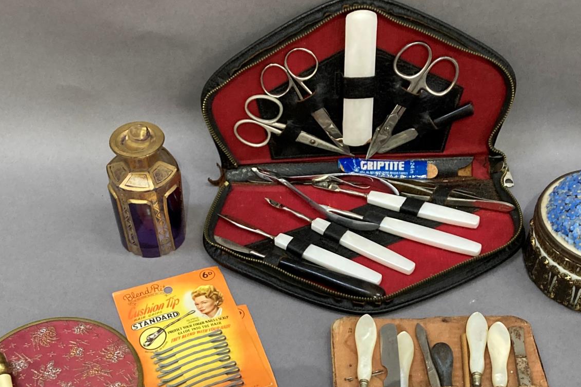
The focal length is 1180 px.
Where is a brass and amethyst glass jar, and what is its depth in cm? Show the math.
Position in the image: (146, 190)
Edges: (134, 123), (158, 257)
Apparent size = √((158 - 134)² + (257 - 123)²) = 136 px
Actual size ≈ 8.4 cm
Distance = focal length × actual size / apparent size = 1180 × 8.4 / 136 = 72.9 cm
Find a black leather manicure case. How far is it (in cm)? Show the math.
Position in the image: (292, 157)
Edges: (220, 161), (495, 138)
Apparent size = √((495 - 220)² + (161 - 138)²) = 276 px
Actual size ≈ 17.6 cm
Distance = focal length × actual size / apparent size = 1180 × 17.6 / 276 = 75.2 cm
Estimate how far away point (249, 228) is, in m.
0.76
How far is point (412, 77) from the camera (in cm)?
73.8
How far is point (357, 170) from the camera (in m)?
0.78
